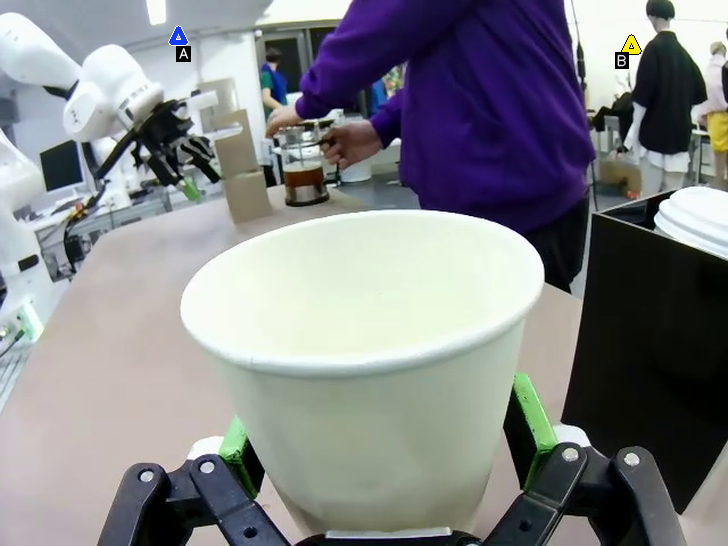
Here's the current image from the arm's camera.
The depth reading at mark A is 5.22 metres.
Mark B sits 4.01 metres from the camera.
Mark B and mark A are 6.62 metres apart.
